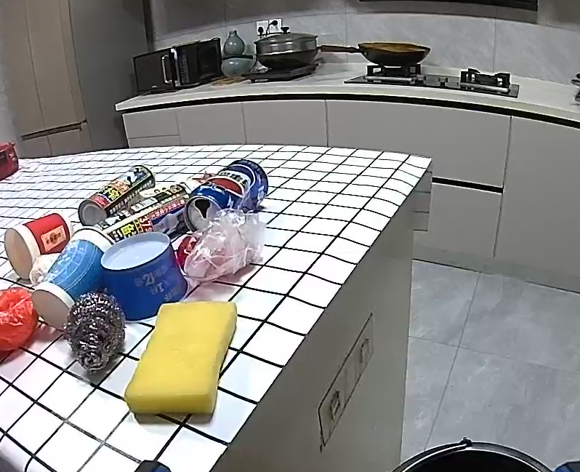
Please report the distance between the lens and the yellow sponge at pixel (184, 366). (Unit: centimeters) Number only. 29.3
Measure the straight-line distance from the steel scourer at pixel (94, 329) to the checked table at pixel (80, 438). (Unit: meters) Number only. 0.086
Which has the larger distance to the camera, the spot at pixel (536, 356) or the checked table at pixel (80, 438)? spot at pixel (536, 356)
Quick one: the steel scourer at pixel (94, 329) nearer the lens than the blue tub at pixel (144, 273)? Yes
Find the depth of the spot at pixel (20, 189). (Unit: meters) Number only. 0.932
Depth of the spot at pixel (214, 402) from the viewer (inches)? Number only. 10.9
